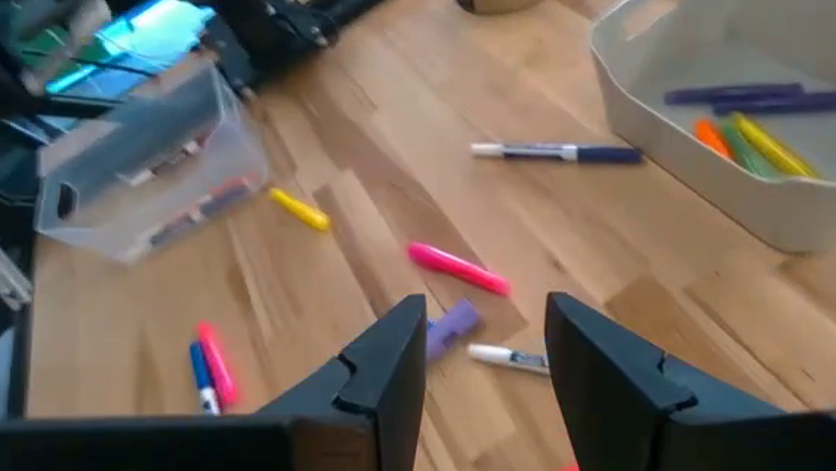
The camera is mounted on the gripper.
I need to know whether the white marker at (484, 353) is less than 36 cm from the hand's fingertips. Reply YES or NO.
YES
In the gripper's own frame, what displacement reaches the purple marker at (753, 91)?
Right by 21.1 cm / up by 2.9 cm / forward by 26.1 cm
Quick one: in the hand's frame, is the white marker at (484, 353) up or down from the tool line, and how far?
Down by 12.8 cm
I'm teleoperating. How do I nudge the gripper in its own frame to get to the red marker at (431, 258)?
Left by 2.2 cm / down by 9.0 cm / forward by 23.4 cm
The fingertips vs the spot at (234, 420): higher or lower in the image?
Higher
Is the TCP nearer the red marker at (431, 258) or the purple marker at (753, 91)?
The red marker
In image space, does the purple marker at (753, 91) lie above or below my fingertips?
Above
